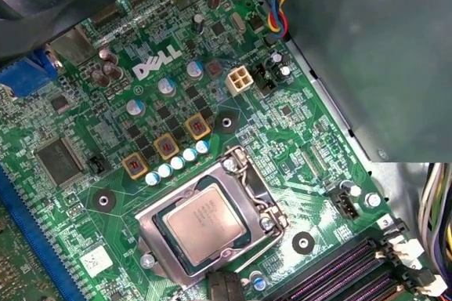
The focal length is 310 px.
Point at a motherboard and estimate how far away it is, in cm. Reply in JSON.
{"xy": [181, 154], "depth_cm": 15.9}
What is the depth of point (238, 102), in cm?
16.5
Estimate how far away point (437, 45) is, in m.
0.098
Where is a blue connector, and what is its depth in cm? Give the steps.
Pixel: (31, 73)
Edge pixels: (9, 86), (49, 61)
Size in the image = sqrt((49 - 9)**2 + (86 - 61)**2) = 47 px
Real size ~ 2.3 cm
Depth = focal length * real size / size in the image = 310 * 2.3 / 47 = 15.2 cm
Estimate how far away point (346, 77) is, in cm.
15.3
